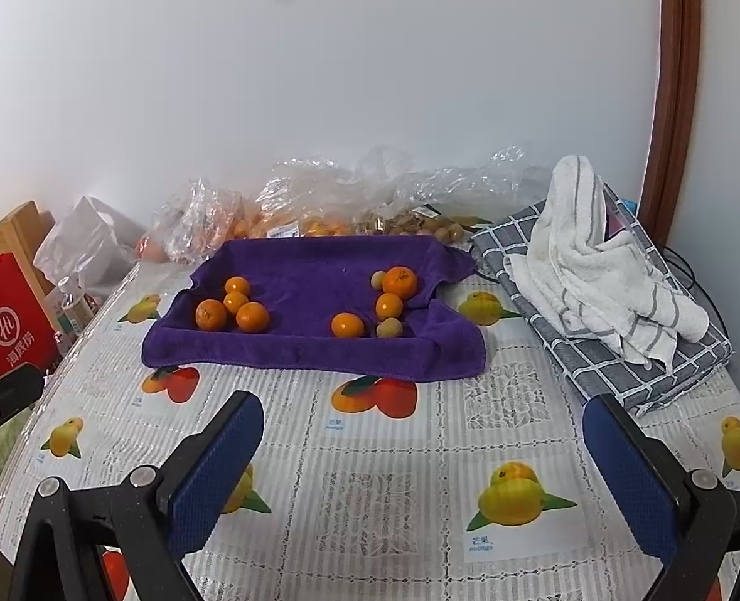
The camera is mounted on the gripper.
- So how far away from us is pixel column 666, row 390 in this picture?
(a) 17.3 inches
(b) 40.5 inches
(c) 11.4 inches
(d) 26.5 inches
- c
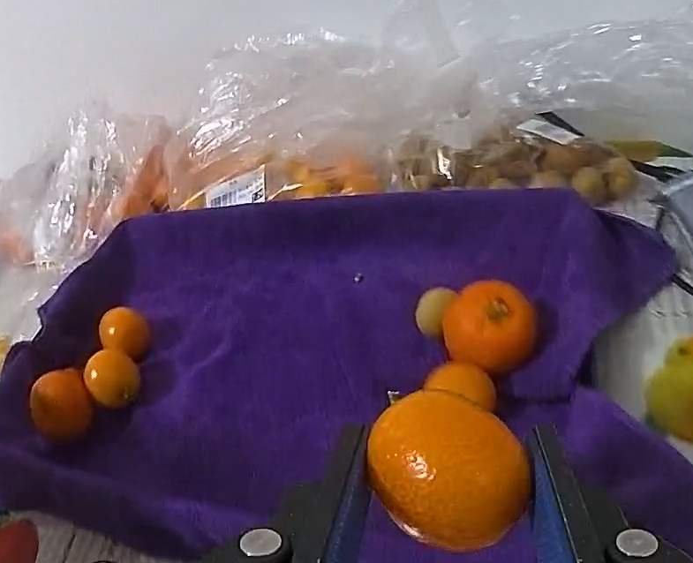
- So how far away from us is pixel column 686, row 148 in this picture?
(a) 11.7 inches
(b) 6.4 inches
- a
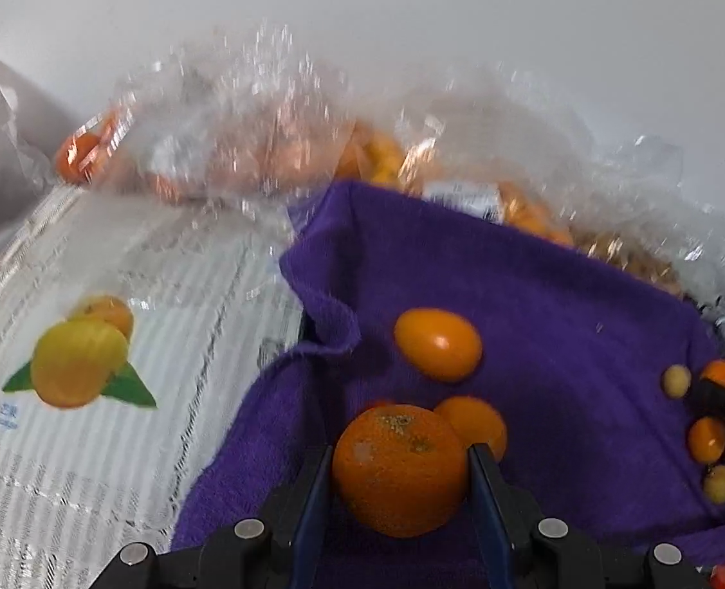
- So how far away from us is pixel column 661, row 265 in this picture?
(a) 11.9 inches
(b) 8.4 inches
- a
